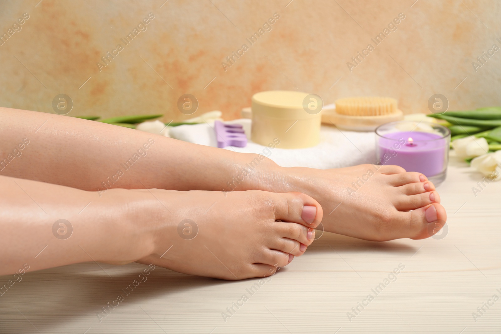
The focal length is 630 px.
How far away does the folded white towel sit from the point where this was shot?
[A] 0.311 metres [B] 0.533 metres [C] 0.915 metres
[C] 0.915 metres
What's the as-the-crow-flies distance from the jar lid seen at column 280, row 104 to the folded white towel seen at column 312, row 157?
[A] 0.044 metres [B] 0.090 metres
[B] 0.090 metres
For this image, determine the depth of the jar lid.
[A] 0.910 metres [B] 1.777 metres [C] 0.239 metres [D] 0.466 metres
[A] 0.910 metres
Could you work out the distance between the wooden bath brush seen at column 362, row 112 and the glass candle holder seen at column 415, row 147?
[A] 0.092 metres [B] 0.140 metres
[B] 0.140 metres
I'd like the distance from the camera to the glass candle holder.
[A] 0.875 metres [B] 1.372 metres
[A] 0.875 metres
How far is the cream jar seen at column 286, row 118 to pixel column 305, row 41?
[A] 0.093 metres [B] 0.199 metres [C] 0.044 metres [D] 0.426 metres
[B] 0.199 metres
